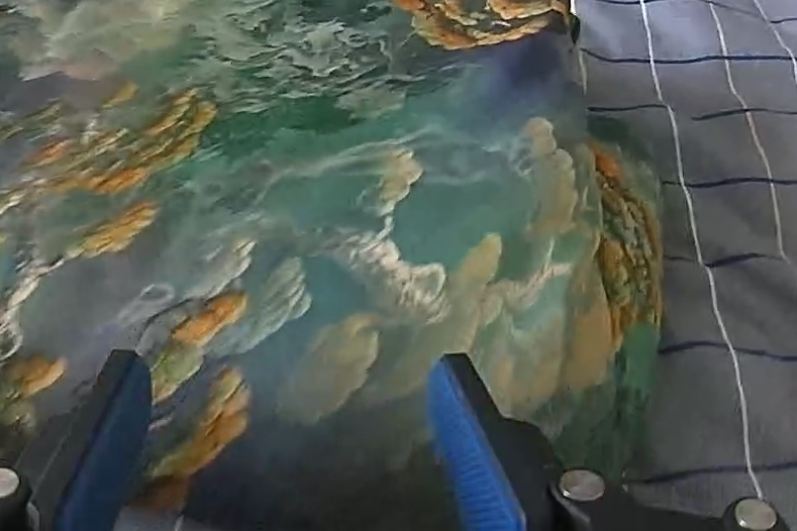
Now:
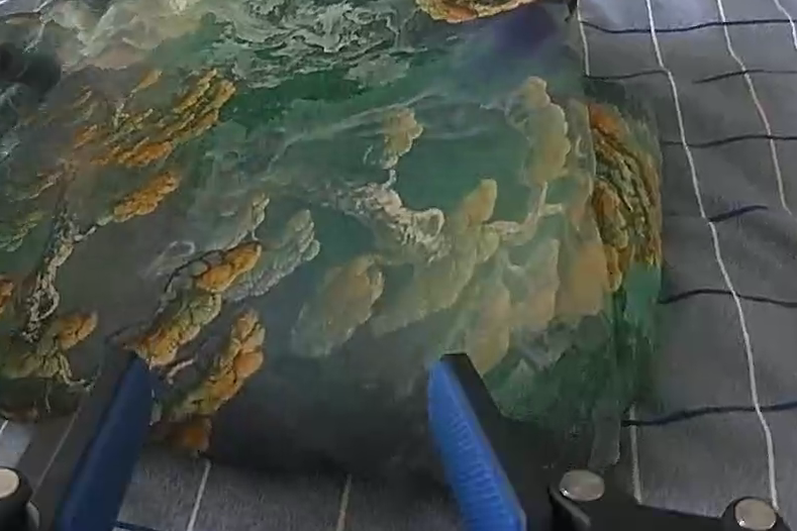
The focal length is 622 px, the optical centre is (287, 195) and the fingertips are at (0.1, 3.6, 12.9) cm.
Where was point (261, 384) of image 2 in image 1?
[244, 447]
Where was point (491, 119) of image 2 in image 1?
[494, 164]
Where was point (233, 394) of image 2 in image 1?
[213, 457]
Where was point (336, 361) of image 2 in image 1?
[326, 431]
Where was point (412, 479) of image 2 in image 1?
out of view
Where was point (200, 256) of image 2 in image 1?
[178, 304]
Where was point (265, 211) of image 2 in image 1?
[249, 256]
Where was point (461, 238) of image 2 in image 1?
[462, 299]
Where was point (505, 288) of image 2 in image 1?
[509, 356]
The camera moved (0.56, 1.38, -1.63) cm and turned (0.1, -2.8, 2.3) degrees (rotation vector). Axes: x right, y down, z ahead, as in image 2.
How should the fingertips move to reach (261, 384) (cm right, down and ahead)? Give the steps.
Match in image 1: (244, 447)
Lens distortion: too large to triangulate
Depth: about 17.4 cm
Right of the camera: about -0.8 cm
Down from the camera: about 5.5 cm
Offset = (right, down, depth) - fingertips = (-0.8, 5.5, 17.4) - (0.1, 3.6, 12.9) = (-0.9, 1.9, 4.5) cm
Between the fingers? no
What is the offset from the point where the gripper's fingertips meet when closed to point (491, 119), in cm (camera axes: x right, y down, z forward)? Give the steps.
Match in image 1: (494, 164)
Lens distortion: small
Without the rotation = (494, 164) rotated by (-0.1, 2.8, -2.3) degrees = (527, 156)
Disparity in y = 156 - 119 = 37 px
Pixels from centre = 156 - 195 = -39 px
Depth = (focal length * move down - pixels from centre * move ahead) / disparity = (622 * 1.38 - (-39) * (-1.63)) / 37 = (858.36 - 63.57) / 37 = 794.79 / 37 = 21.5 cm
Right of the camera: about 7.4 cm
Down from the camera: about -2.7 cm
Offset = (right, down, depth) - fingertips = (7.4, -2.7, 21.5) - (0.1, 3.6, 12.9) = (7.3, -6.3, 8.6) cm
Between the fingers? no
